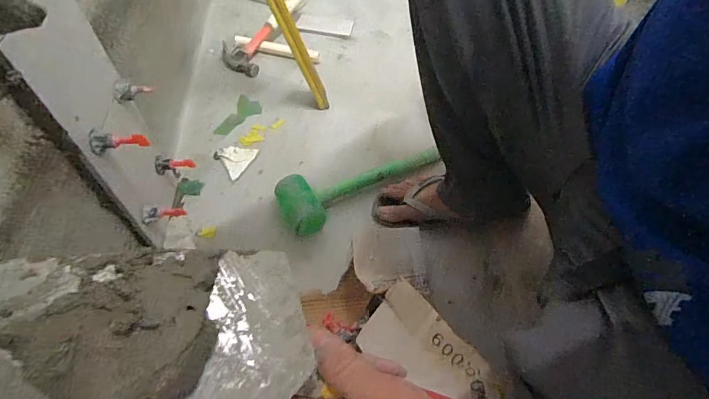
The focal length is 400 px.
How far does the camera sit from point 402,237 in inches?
23.66

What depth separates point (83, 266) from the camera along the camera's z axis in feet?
0.665

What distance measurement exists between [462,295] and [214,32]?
0.903 metres

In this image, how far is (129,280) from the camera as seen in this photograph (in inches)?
7.43

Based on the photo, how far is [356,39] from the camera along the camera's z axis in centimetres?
106.8

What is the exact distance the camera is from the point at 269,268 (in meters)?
0.232

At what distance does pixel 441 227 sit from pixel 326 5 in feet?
2.706

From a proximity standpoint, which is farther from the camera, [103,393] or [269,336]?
[269,336]

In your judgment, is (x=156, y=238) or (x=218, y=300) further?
(x=156, y=238)

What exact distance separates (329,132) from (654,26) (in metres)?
0.633

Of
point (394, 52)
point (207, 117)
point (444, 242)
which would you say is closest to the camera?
point (444, 242)

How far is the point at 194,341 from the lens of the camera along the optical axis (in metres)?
0.184

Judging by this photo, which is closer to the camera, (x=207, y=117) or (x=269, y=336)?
(x=269, y=336)

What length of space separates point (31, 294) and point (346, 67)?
0.912 meters

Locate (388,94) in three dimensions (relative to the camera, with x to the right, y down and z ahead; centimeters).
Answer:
(8.4, -25.6, 96.3)

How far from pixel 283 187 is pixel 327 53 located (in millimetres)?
489

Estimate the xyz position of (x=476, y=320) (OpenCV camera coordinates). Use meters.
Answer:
(0.188, 0.185, 0.607)

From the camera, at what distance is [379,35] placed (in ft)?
3.550

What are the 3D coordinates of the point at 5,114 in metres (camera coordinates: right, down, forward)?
(-0.334, -0.081, 0.395)

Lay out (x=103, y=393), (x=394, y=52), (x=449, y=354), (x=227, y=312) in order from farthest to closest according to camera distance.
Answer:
(x=394, y=52) > (x=449, y=354) > (x=227, y=312) > (x=103, y=393)

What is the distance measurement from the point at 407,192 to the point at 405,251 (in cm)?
14.8

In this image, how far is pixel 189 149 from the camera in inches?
31.40

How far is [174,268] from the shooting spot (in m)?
0.202
